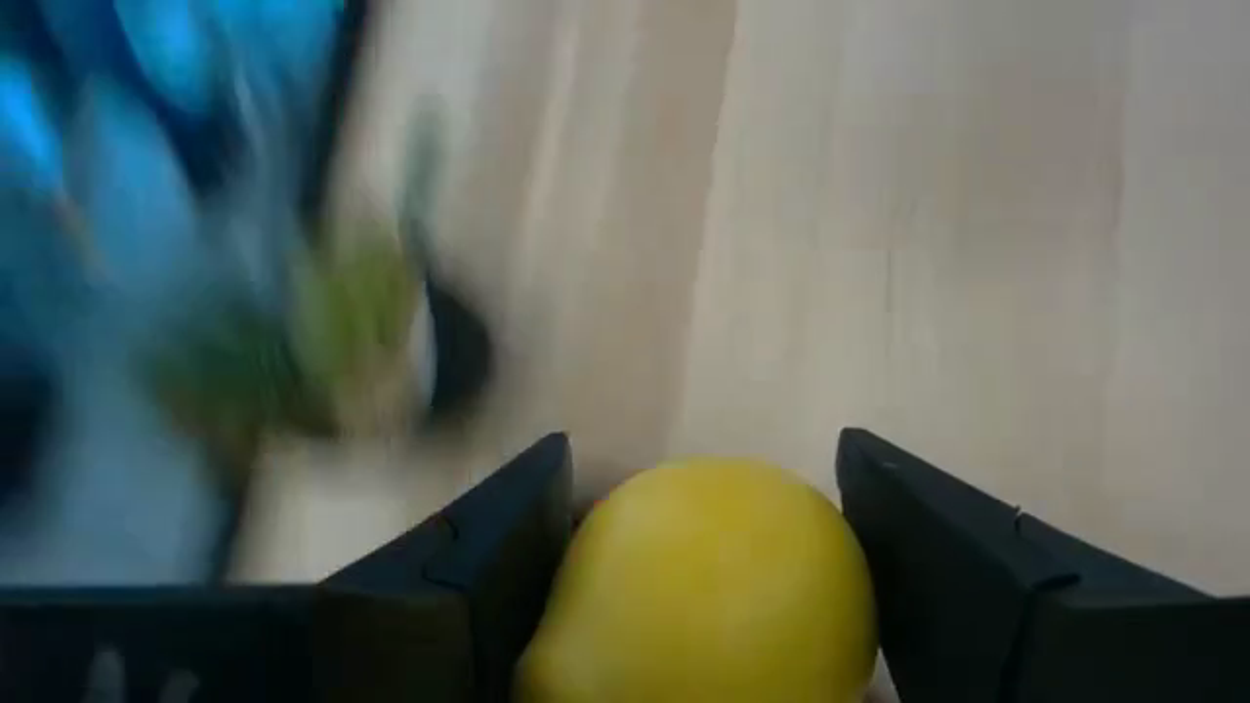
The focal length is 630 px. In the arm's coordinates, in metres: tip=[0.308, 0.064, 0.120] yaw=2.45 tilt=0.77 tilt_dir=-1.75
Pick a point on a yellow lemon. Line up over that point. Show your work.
Yellow lemon: pixel (713, 584)
Spot straight below the gripper: (823, 513)
Offset right in the picture ~ 0.013 m, after correcting for the viewing angle (in raw pixels, the point is left of the landing spot)
Offset up in the picture ~ -0.018 m
Picture right, in the arm's axes = (cos(yaw), sin(yaw)) = (cos(2.45), sin(2.45)) = (-0.770, 0.638)
Picture up, in the arm's axes = (-sin(yaw), cos(yaw)) = (-0.638, -0.770)
Move = offset right * picture right + offset up * picture up = 0.013 * (-0.770, 0.638) + (-0.018) * (-0.638, -0.770) = (0.001, 0.022) m
Target = tip + move = (0.308, 0.064) + (0.001, 0.022) = (0.309, 0.086) m
Length of the move = sqrt(0.001**2 + 0.022**2) = 0.022 m
Lined up before moving (within 0.02 m)? 0.022 >= 0.02, so no
